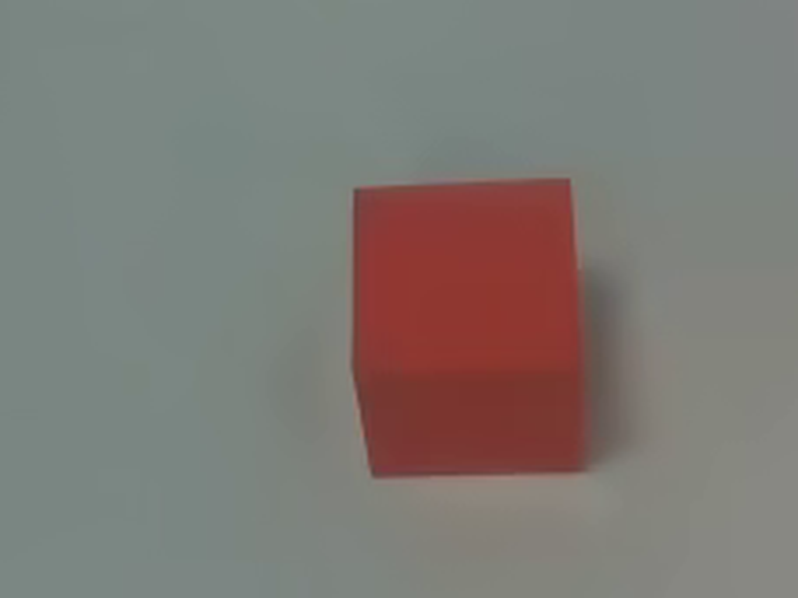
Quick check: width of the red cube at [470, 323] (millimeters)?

Approximately 40 mm.

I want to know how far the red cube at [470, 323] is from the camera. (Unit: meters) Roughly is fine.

I'd estimate 0.37 m.

